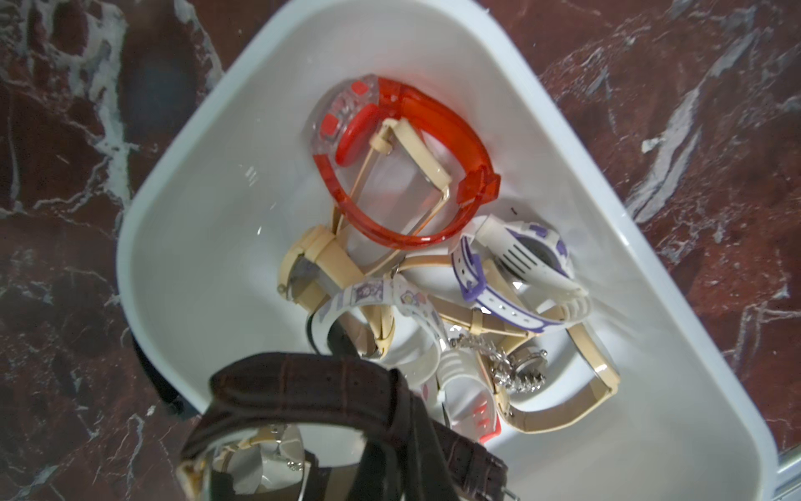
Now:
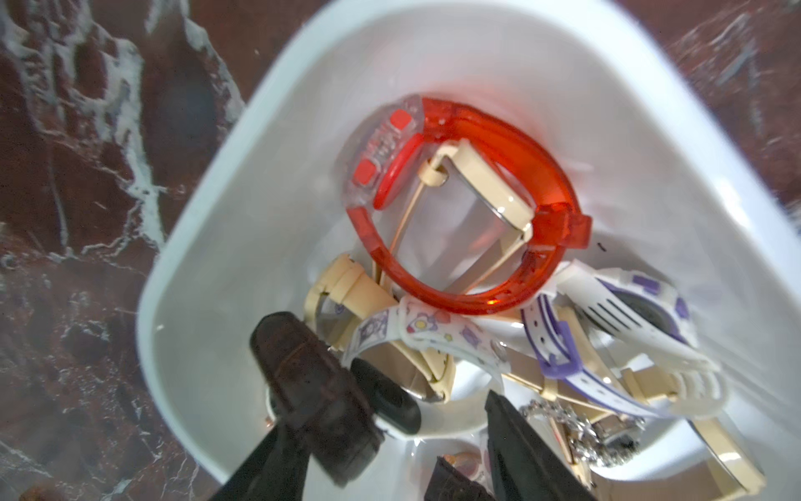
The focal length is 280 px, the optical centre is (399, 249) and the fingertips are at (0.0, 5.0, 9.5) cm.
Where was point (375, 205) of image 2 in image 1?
[337, 159]
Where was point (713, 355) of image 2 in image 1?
[584, 286]
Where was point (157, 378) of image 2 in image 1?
[134, 306]
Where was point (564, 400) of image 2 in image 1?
[487, 333]
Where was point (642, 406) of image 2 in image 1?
[533, 316]
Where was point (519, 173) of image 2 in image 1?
[450, 145]
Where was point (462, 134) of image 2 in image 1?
[406, 111]
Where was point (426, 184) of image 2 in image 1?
[375, 149]
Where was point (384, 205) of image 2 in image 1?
[345, 162]
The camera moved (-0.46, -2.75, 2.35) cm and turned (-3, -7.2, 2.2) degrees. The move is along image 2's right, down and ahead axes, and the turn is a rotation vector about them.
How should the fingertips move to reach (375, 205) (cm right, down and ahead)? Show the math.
In image 1: (337, 159)
Lens distortion: small
Without the rotation = (337, 159) rotated by (3, 7.2, -2.2) degrees = (369, 146)
Parallax in y = 146 - 205 = -59 px
Pixels from centre = 146 - 249 = -103 px
Depth = (focal length × move down - pixels from centre × move ahead) / parallax = (280 × (-2.75) - (-103) × 2.35) / (-59) = (-770 - (-242.05)) / (-59) = -527.95 / (-59) = 8.9 cm
Right of the camera = (x - centre x) × depth / focal length = (375 - 399) × 8.9 / 280 = -0.8 cm
Down from the camera = (y - centre y) × depth / focal length = (205 - 249) × 8.9 / 280 = -1.4 cm
From the fingertips = (right, down, depth) - fingertips = (-0.8, -1.4, 8.9) - (0.0, 5.0, 9.5) = (-0.8, -6.4, -0.6) cm
Is that point where the fingertips would close? no
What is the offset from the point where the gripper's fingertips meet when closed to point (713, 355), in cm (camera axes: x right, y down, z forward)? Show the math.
In image 1: (584, 286)
Lens distortion: small
Without the rotation = (584, 286) rotated by (3, 7.2, -2.2) degrees = (639, 266)
Parallax in y = 266 - 355 = -89 px
Pixels from centre = 266 - 249 = 17 px
Depth = (focal length × move down - pixels from centre × move ahead) / parallax = (280 × (-2.75) - 17 × 2.35) / (-89) = (-770 - 39.95) / (-89) = -809.95 / (-89) = 9.1 cm
Right of the camera ≈ 10.2 cm
Down from the camera ≈ 3.2 cm
From the fingertips = (right, down, depth) - fingertips = (10.2, 3.2, 9.1) - (0.0, 5.0, 9.5) = (10.2, -1.8, -0.4) cm
Is that point where the fingertips would close? no
